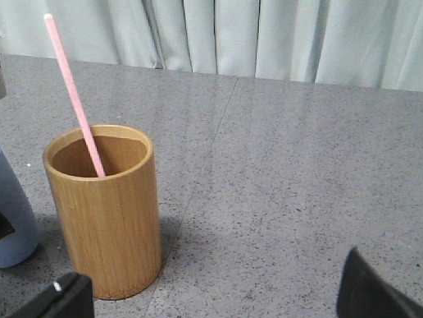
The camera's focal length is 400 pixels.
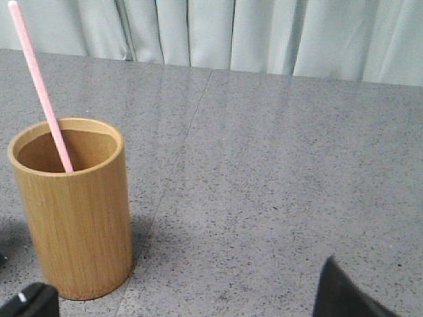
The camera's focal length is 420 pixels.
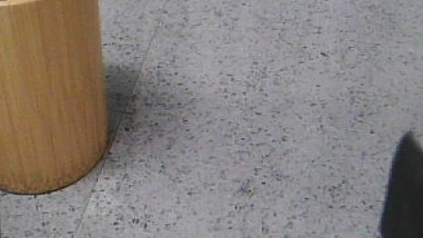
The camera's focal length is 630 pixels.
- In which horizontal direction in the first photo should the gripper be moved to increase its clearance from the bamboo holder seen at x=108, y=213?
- Right
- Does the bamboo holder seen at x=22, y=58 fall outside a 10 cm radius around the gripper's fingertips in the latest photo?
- Yes
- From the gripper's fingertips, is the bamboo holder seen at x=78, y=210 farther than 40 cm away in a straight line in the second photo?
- No
